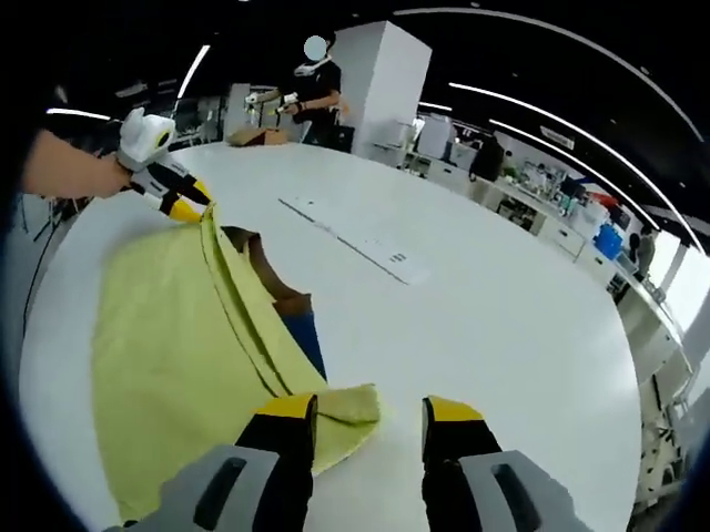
Input: Which one is farther, camera-wise: the person located at (x=316, y=89) or point (x=363, y=362)?
Output: The person located at (x=316, y=89)
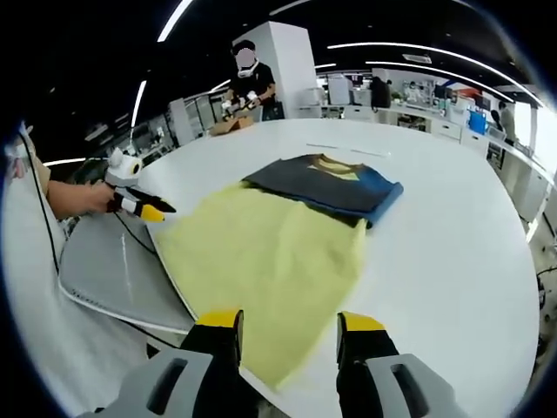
Input: Which one is farther, camera-wise: the person located at (x=248, y=83) or the template located at (x=261, y=261)?
Output: The person
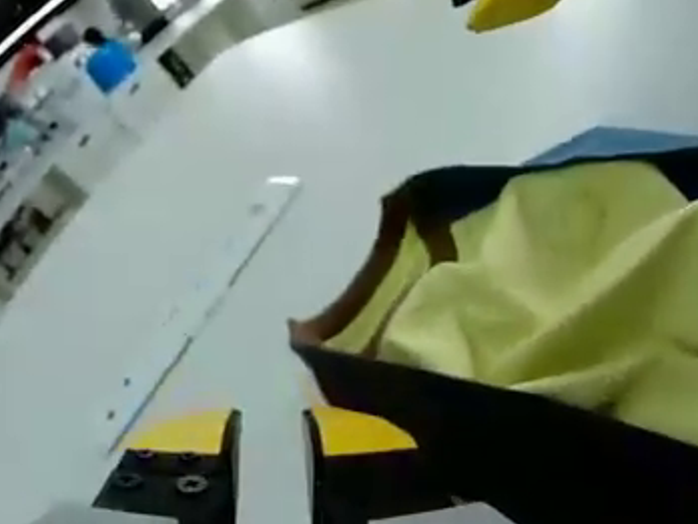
Input: Which one is farther, camera-wise: the white counter located at (x=191, y=239) or the garment located at (x=612, y=330)?
Output: The white counter
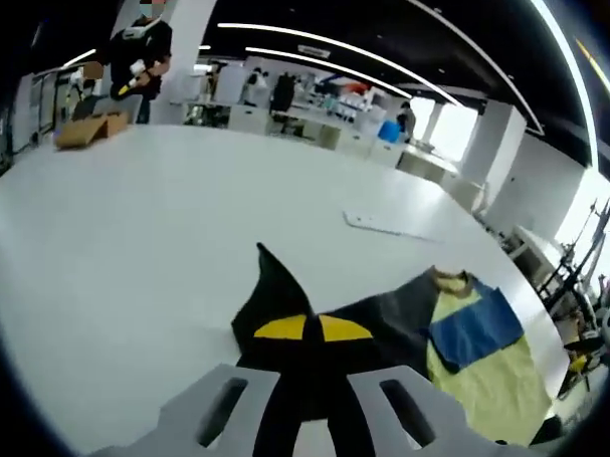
Input: Which one is farther, camera-wise: point (x=262, y=192) or point (x=425, y=154)?
Output: Point (x=425, y=154)
